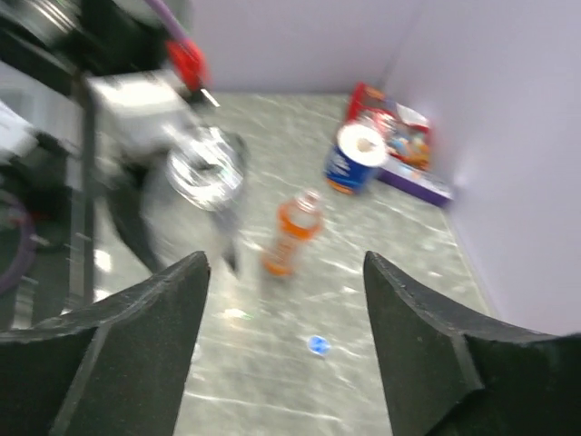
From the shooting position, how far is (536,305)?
2.093 ft

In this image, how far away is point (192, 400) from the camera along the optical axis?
514 mm

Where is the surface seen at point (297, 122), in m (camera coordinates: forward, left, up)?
(0.844, 0.000, 0.222)

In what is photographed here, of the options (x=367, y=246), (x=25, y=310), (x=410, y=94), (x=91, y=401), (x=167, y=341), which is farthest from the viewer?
(x=410, y=94)

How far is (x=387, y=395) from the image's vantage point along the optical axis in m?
0.11

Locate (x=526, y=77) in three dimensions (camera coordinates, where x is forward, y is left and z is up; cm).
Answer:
(61.1, -39.8, 23.9)

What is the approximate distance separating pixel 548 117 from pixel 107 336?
0.71 meters

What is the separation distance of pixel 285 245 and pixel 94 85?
0.37m

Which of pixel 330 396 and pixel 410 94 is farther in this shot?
pixel 410 94

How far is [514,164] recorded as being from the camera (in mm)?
654

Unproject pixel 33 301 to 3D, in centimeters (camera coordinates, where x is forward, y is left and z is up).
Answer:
(52.4, 39.2, -12.6)

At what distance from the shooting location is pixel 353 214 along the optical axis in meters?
0.75

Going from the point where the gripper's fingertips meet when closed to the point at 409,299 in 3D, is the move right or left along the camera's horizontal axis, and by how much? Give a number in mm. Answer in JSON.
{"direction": "right", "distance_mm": 34}

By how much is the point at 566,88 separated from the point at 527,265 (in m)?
0.31

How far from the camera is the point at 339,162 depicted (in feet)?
2.35

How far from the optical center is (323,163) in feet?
2.63

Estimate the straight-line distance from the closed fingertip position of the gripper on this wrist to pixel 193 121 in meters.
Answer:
0.12

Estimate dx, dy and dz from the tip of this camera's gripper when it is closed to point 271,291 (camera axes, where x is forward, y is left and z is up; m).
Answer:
(0.476, 0.039, -0.113)

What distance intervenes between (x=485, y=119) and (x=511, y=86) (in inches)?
3.00

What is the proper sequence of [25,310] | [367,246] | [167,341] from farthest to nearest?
[367,246]
[25,310]
[167,341]

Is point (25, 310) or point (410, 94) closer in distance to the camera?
point (25, 310)

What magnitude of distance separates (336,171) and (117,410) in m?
0.68

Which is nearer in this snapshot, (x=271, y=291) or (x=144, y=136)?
(x=144, y=136)

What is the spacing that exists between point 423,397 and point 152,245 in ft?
0.80

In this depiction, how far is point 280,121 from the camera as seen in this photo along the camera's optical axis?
83.3 cm

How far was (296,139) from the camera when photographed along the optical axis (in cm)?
81.6

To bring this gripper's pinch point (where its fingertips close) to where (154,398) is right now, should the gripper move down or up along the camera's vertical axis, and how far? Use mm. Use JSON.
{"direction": "down", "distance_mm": 30}
